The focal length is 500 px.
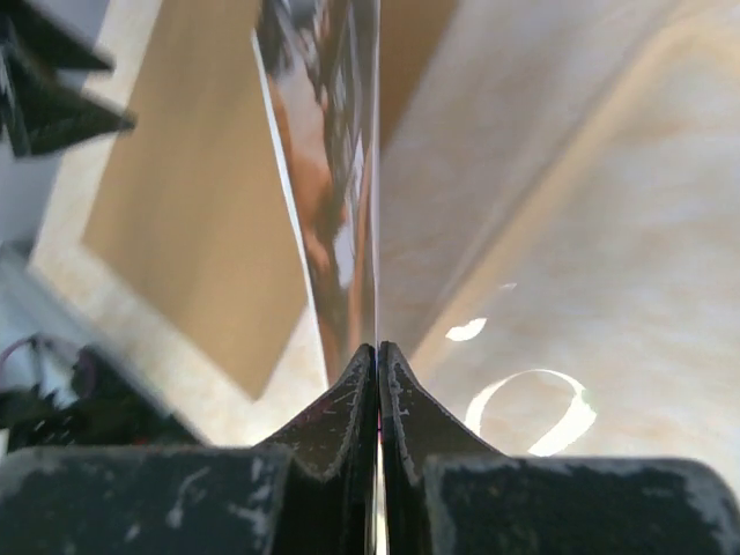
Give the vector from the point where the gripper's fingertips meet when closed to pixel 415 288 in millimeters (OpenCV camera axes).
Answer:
(35, -12, 259)

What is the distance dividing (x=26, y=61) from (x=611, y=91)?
37.4 centimetres

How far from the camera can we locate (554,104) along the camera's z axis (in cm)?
35.1

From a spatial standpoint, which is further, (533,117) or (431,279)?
(431,279)

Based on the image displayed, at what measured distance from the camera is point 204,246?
1.672 ft

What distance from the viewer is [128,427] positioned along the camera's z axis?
543 mm

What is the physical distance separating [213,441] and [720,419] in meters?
0.45

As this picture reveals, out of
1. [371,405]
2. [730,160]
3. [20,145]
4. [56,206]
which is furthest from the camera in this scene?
[56,206]

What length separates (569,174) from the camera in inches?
13.74

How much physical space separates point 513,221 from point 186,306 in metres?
0.34

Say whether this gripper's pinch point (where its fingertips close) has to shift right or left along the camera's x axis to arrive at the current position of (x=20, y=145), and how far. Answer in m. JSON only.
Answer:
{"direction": "left", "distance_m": 0.244}

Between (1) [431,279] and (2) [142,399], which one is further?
(2) [142,399]

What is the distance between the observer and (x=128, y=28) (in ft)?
1.78

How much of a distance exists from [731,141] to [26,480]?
1.253 feet

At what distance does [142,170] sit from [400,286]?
1.055ft

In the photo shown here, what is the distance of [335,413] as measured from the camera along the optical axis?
9.1cm

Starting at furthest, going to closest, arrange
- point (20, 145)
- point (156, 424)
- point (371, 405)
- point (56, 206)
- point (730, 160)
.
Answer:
point (56, 206)
point (156, 424)
point (20, 145)
point (730, 160)
point (371, 405)

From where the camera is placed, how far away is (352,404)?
95 millimetres

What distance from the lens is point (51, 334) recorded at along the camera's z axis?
63.3 cm

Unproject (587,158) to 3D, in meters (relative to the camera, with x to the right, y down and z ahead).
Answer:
(0.153, -0.083, 0.343)

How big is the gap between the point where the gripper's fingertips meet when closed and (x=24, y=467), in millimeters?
118

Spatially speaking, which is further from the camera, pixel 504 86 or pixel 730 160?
pixel 504 86

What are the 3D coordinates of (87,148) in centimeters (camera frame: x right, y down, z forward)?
(-32.4, -14.8, 58.5)

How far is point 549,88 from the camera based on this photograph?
35.2 centimetres

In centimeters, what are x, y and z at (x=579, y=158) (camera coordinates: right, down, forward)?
(14.8, -8.3, 34.5)

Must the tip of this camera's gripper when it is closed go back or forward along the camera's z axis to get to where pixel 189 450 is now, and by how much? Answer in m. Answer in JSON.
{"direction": "back", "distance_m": 0.115}
